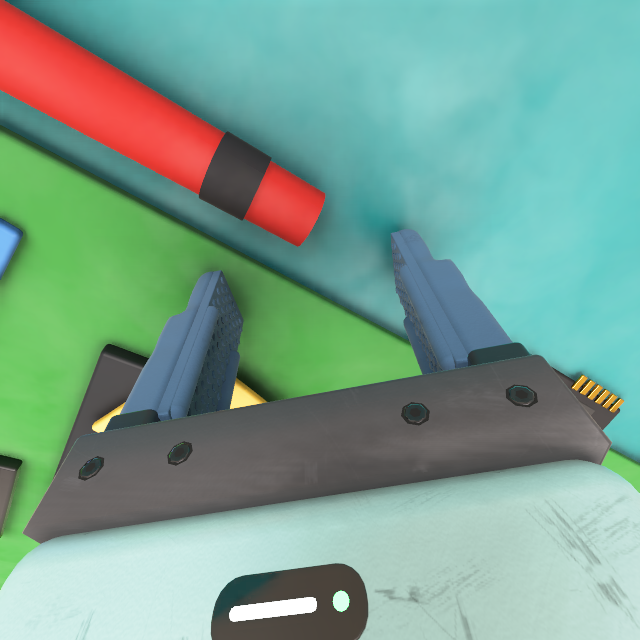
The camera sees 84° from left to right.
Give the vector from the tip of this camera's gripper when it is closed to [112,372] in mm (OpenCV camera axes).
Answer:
(-97, 43, 17)

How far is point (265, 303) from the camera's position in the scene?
0.159 meters

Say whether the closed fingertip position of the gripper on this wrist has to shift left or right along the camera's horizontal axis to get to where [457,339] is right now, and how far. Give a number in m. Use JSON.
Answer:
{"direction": "right", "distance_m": 0.037}

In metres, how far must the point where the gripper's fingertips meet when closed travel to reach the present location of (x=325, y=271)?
0.010

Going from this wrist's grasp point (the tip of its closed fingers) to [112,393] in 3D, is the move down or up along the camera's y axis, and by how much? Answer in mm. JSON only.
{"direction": "down", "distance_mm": 55}

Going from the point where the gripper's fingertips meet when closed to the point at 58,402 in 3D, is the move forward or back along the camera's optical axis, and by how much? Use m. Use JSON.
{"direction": "forward", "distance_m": 0.040}

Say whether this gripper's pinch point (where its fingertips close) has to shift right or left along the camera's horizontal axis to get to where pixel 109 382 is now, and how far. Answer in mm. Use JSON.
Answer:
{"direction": "left", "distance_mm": 101}

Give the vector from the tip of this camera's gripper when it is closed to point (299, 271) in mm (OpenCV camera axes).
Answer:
(-6, -4, 6)

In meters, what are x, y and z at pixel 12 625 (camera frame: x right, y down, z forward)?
(-0.041, 0.041, 0.047)

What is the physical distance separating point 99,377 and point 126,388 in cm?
1.3

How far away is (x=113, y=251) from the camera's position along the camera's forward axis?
0.463ft

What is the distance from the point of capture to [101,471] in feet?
0.214

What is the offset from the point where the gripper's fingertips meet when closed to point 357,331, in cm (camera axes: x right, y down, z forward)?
(2.2, 2.3, 1.8)

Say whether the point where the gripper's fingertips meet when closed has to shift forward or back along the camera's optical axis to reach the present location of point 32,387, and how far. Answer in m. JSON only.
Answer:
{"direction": "forward", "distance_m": 0.032}

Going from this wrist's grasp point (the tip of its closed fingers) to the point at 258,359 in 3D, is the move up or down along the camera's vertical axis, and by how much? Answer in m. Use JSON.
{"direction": "down", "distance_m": 0.038}

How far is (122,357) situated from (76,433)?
7.0 cm

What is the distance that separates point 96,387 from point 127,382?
1.6cm

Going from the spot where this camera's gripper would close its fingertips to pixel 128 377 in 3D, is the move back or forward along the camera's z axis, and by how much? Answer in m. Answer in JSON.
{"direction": "forward", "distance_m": 0.020}

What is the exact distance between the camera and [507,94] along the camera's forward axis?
4.75 inches

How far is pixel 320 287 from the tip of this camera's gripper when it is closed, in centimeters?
1.3
